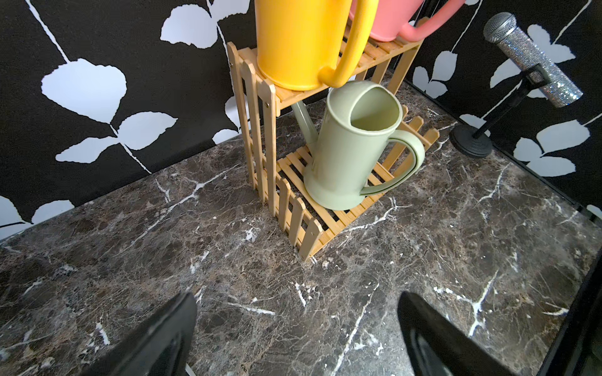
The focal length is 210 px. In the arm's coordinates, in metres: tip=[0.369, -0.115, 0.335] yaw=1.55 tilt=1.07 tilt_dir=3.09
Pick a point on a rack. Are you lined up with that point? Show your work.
Rack: at (272, 175)
Spot straight below the gripper: (285, 326)
Gap right in the image ≈ -0.026 m
Gap up in the image ≈ 0.185 m
Image right, in the arm's axes = (cos(yaw), sin(yaw)) = (cos(1.55), sin(1.55)) = (0.021, 1.000)
Image up, in the arm's axes = (-sin(yaw), cos(yaw)) = (-1.000, 0.021)
Move = gap right × image right + gap up × image up = -0.026 × (0.021, 1.000) + 0.185 × (-1.000, 0.021) = (-0.186, -0.022) m
Goal = tip + move = (0.369, -0.115) + (-0.186, -0.022) = (0.183, -0.137) m
Distance to move = √((-0.186)² + (-0.022)²) = 0.187 m
Lined up (within 0.02 m)? 0.187 ≥ 0.02, so no
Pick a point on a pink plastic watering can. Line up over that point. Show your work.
Pink plastic watering can: at (385, 29)
Spot straight below the gripper: (285, 326)
Gap right in the image ≈ 0.120 m
Gap up in the image ≈ 0.297 m
Image right, in the arm's axes = (cos(yaw), sin(yaw)) = (cos(1.55), sin(1.55)) = (0.021, 1.000)
Image up, in the arm's axes = (-sin(yaw), cos(yaw)) = (-1.000, 0.021)
Move = gap right × image right + gap up × image up = 0.120 × (0.021, 1.000) + 0.297 × (-1.000, 0.021) = (-0.294, 0.126) m
Goal = tip + move = (0.369, -0.115) + (-0.294, 0.126) = (0.075, 0.011) m
Distance to move = √((-0.294)² + 0.126²) = 0.320 m
Already lined up (within 0.02 m)? 0.320 ≥ 0.02, so no
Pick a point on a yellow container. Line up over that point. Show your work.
Yellow container: at (299, 26)
Spot straight below the gripper: (285, 326)
Gap right in the image ≈ 0.003 m
Gap up in the image ≈ 0.199 m
Image right, in the arm's axes = (cos(yaw), sin(yaw)) = (cos(1.55), sin(1.55)) = (0.021, 1.000)
Image up, in the arm's axes = (-sin(yaw), cos(yaw)) = (-1.000, 0.021)
Move = gap right × image right + gap up × image up = 0.003 × (0.021, 1.000) + 0.199 × (-1.000, 0.021) = (-0.199, 0.007) m
Goal = tip + move = (0.369, -0.115) + (-0.199, 0.007) = (0.170, -0.108) m
Distance to move = √((-0.199)² + 0.007²) = 0.199 m
Already lined up (within 0.02 m)? 0.199 ≥ 0.02, so no
